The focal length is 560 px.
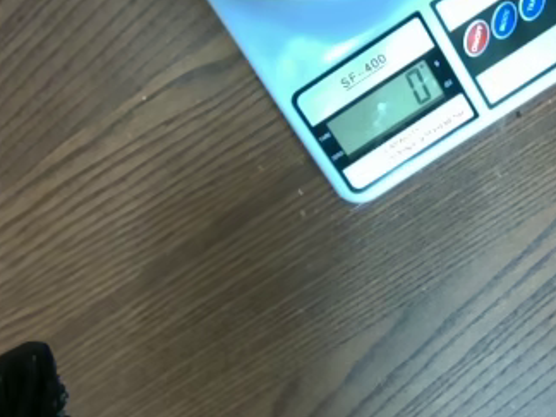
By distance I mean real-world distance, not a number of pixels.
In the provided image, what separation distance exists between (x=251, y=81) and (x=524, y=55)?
0.127 metres

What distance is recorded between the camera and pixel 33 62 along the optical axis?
275mm

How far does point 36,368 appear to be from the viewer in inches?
3.76

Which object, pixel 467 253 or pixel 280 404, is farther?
pixel 280 404

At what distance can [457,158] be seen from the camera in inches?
10.55

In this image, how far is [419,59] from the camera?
240 mm

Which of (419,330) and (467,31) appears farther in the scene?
(419,330)

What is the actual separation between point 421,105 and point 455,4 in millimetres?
46

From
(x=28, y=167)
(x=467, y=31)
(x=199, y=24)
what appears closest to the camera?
(x=467, y=31)

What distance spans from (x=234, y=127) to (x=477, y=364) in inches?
6.99

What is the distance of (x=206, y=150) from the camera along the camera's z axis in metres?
0.277

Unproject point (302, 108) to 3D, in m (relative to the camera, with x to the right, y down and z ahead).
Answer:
(0.012, -0.045, 0.248)

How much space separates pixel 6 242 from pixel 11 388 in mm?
229

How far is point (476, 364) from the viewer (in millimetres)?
292

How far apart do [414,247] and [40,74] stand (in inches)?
7.94

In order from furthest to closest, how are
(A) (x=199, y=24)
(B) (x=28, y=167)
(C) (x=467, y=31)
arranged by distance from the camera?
(B) (x=28, y=167) > (A) (x=199, y=24) > (C) (x=467, y=31)

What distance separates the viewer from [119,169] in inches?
11.13

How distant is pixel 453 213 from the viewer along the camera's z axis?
10.80 inches

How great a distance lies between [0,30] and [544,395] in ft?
1.092

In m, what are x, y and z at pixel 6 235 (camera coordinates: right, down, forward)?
(-0.136, 0.013, 0.295)

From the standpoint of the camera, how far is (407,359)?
0.294m

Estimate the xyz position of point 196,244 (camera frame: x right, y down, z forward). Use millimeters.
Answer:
(-40, 18, 288)
